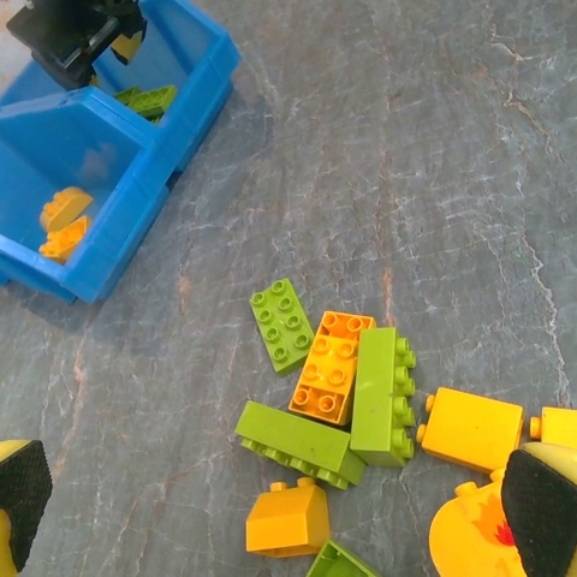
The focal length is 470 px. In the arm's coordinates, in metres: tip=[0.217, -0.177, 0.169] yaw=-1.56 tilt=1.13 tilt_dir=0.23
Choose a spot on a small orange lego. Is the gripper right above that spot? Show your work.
Small orange lego: pixel (289, 522)
Going straight down, the gripper lands at: (434, 559)
Offset right in the picture ≈ -0.057 m
Offset up in the picture ≈ 0.016 m
Picture right, in the arm's axes = (cos(yaw), sin(yaw)) = (cos(-1.56), sin(-1.56)) = (0.011, -1.000)
Picture up, in the arm's axes = (-sin(yaw), cos(yaw)) = (1.000, 0.011)
Move = offset right × picture right + offset up × picture up = -0.057 × (0.011, -1.000) + 0.016 × (1.000, 0.011) = (0.015, 0.057) m
Target = tip + move = (0.217, -0.177) + (0.015, 0.057) = (0.232, -0.120) m
Length of the move = √(0.015² + 0.057²) = 0.059 m
Lined up (within 0.02 m)? 0.059 ≥ 0.02, so no
